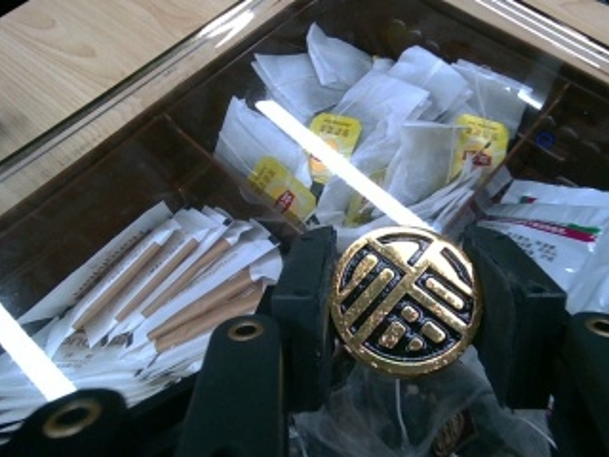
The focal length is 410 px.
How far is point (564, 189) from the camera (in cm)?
19.4
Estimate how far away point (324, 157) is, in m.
0.181
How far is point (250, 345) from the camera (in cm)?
6.4
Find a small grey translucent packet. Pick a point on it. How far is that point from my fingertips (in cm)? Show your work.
Where the fingertips would meet: pixel (395, 260), depth: about 11.2 cm
Small grey translucent packet: pixel (341, 61), depth: about 21.0 cm
Forward = object depth - fingertip depth = 21.0 - 11.2 = 9.8 cm
Right of the fingertips: about -1.9 cm
Down from the fingertips: about -9.4 cm
Total distance = sqrt(forward^2 + right^2 + down^2) = sqrt(9.8^2 + (-1.9)^2 + (-9.4)^2) = 13.7 cm
